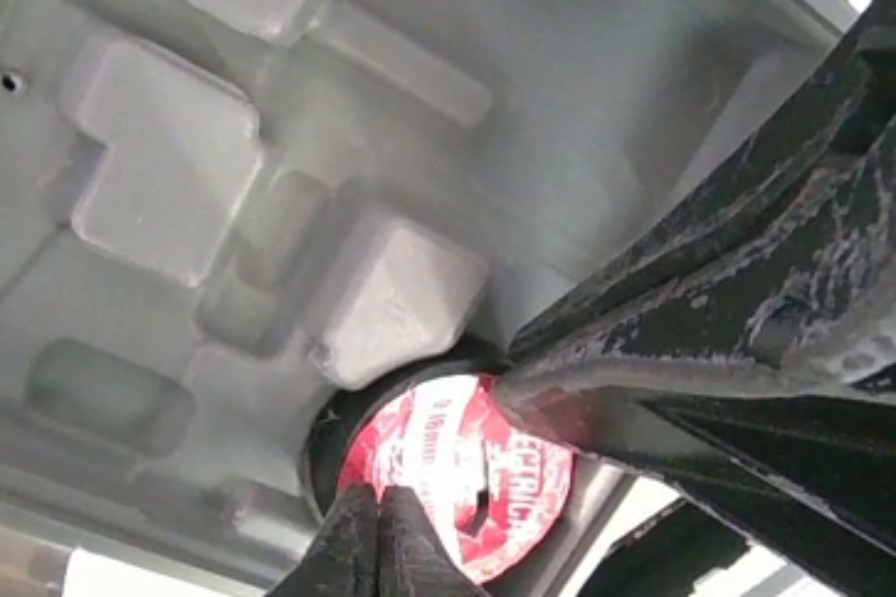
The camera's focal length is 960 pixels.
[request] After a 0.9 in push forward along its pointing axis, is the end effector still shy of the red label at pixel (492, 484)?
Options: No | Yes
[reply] No
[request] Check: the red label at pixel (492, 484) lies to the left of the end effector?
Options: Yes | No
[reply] No
